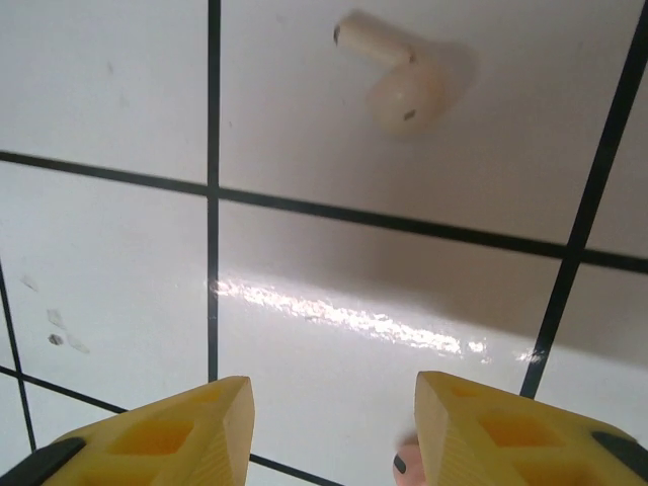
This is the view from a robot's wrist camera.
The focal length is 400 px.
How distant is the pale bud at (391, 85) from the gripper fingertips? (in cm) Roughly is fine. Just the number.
7
